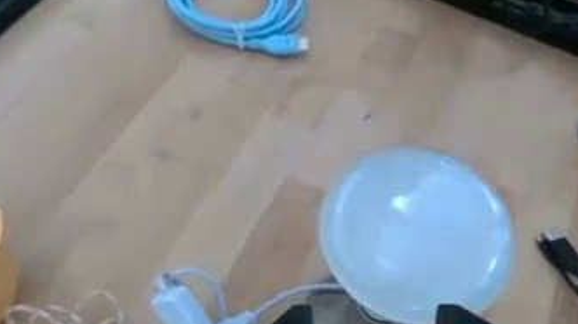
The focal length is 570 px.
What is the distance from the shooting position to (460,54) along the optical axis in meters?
0.58

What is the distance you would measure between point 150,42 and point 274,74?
0.12 m

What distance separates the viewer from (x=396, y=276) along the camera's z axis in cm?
25.3

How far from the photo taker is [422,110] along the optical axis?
53.2cm

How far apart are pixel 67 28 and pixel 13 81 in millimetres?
76

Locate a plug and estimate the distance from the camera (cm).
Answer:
(185,316), 34.7 cm

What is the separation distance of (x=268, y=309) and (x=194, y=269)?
0.211 ft

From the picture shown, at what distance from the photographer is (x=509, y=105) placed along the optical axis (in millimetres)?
545

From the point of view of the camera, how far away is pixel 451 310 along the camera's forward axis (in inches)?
3.93

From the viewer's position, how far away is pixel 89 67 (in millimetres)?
532

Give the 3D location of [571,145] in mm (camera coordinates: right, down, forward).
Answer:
(268, -16, 523)

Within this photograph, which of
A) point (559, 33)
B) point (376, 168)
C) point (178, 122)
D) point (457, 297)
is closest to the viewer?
point (457, 297)

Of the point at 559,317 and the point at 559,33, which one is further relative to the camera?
the point at 559,33

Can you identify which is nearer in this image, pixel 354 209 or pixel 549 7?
pixel 354 209

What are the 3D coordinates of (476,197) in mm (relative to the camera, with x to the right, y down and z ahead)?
(93, 18, 275)

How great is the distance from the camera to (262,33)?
55.4 cm

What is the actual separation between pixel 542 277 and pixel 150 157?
0.34 meters

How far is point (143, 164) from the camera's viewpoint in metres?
0.47
